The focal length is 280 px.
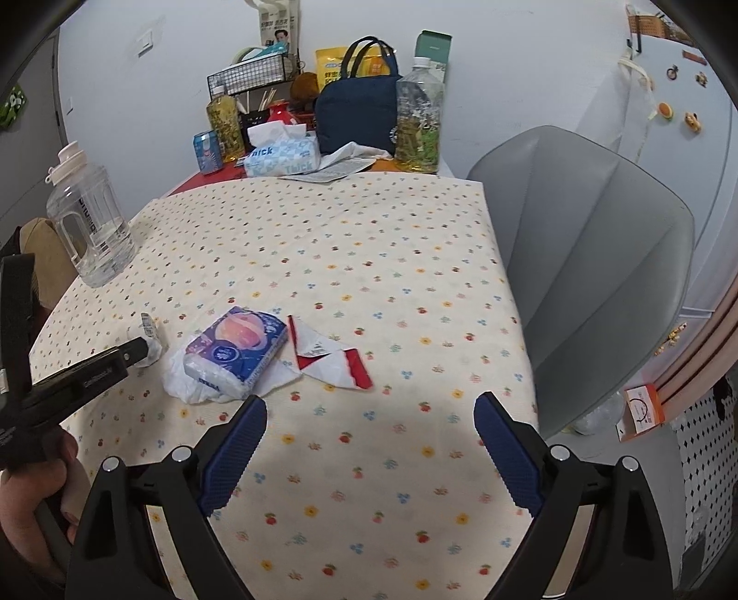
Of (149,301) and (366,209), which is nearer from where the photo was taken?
(149,301)

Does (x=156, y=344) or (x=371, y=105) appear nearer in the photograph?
(x=156, y=344)

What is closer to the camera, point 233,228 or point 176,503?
point 176,503

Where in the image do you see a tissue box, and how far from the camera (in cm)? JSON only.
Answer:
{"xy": [282, 157], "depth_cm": 44.3}

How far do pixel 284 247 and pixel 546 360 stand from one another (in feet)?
1.67

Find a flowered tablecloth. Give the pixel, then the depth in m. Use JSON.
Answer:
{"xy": [323, 259], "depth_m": 0.294}

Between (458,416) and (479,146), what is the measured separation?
922mm

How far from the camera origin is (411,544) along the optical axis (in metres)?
0.12

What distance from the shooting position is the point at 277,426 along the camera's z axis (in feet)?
0.57

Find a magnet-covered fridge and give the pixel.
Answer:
(683, 116)

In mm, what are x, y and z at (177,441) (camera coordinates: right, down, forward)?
(-141, 92, 159)

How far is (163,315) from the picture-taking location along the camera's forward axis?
0.792 feet

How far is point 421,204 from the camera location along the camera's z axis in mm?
379

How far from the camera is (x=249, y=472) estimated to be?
0.494 ft

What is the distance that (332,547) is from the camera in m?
0.12

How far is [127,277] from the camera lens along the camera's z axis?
0.29 m

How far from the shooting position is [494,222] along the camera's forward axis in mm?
505

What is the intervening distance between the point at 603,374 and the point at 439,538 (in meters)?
0.37

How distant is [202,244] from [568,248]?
59.6cm

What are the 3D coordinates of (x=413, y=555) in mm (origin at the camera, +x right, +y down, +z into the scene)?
(26, 136, 117)
